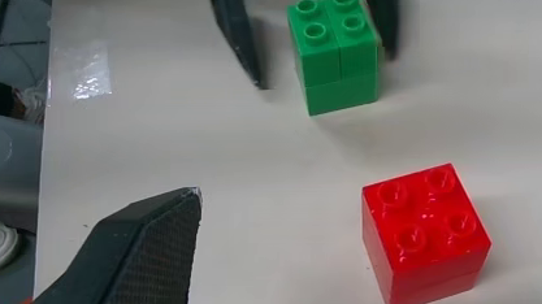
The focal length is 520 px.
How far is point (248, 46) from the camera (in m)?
0.23
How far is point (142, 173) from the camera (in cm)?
21.1
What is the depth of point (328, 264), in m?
0.18
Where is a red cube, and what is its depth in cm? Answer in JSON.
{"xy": [425, 235], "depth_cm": 14.8}
